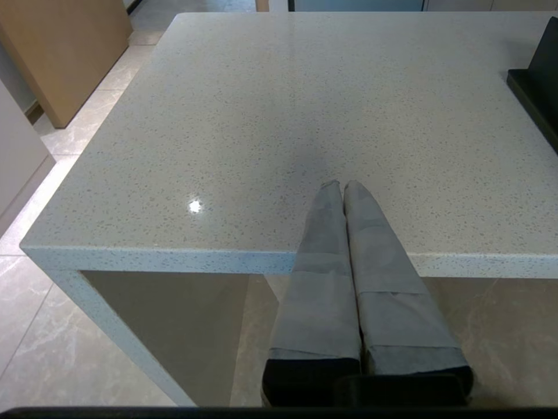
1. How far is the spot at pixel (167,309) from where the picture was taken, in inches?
25.2
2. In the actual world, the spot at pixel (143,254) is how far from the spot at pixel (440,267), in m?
0.290
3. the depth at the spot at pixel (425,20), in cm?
71.1
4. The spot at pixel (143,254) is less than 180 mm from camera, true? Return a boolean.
False
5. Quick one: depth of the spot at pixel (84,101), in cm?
247.2
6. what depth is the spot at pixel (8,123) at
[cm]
172.9
